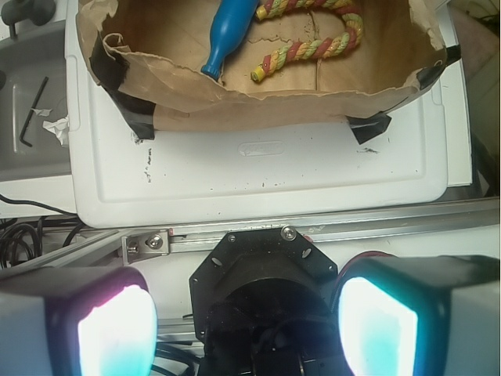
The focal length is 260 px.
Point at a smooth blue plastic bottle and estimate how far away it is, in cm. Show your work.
Location: (233, 16)
Edges: (210, 29), (241, 42)
Span in pixels = sqrt((241 - 210)^2 + (42 - 29)^2) = 34 px
Real span ≈ 3.4 cm
Depth = focal length * real span / span in pixels = 260 * 3.4 / 34 = 26.0 cm
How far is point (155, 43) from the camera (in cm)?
26.7
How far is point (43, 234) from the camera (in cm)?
33.1
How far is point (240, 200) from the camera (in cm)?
29.6
